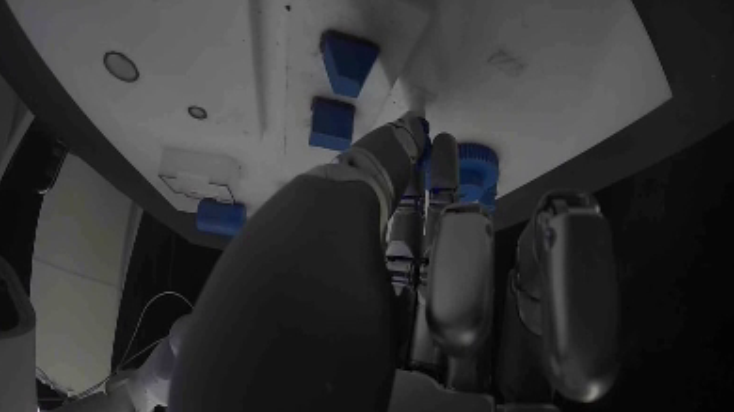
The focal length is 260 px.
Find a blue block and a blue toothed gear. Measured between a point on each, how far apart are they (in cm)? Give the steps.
Blue block: at (347, 61), depth ≈ 9.1 cm
Blue toothed gear: at (478, 168), depth ≈ 17.0 cm
Difference in the image plane ≈ 9.2 cm
Depth difference = 17.0 − 9.1 = 7.9 cm
Total distance = √(difference in the image plane² + depth difference²) = √(9.2² + 7.9²) = 12.1 cm
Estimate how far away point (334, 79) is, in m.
0.093
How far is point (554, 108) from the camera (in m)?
0.123
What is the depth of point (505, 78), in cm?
11.2
